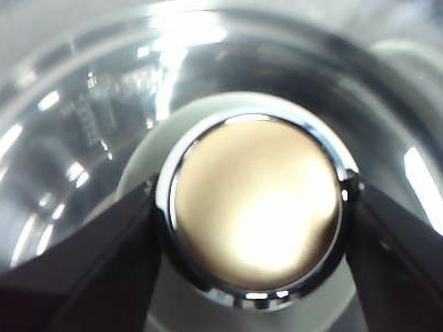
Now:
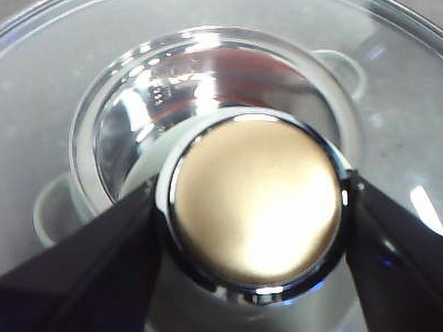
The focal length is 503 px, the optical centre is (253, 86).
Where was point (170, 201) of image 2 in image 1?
moved
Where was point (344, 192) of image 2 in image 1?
on the gripper
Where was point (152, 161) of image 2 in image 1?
moved
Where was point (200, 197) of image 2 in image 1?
moved
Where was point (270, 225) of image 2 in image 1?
moved
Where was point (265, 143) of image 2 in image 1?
moved
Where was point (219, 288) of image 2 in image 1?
moved
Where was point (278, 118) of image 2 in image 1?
moved
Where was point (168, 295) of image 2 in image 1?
moved
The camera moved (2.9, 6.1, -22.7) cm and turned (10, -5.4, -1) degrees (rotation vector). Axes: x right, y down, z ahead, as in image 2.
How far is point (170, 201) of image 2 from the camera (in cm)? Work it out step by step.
Match in image 1: it moved, so can't triangulate
Depth by eye ≈ 10.7 cm
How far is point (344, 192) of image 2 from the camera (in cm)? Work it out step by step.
Match in image 1: it moves with the camera, so can't triangulate
Depth by eye ≈ 11.8 cm
